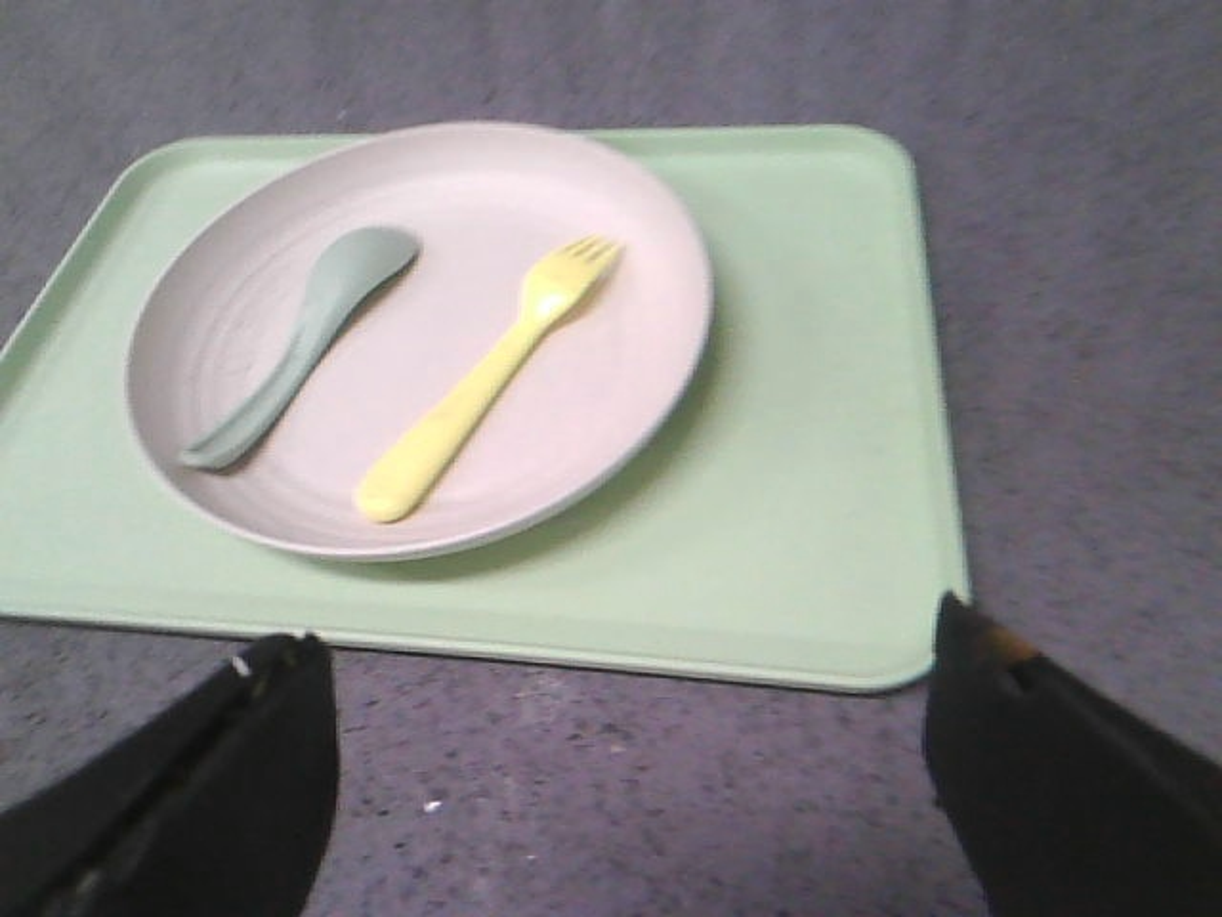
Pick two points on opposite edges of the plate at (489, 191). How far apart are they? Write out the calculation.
Physical size ≈ 21.6 cm
Edges: (140, 444), (701, 243)
Apparent size = √((701 − 140)² + (444 − 243)²) = 596 px
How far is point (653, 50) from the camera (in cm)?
50.4
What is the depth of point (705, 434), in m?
0.34
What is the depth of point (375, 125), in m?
0.49
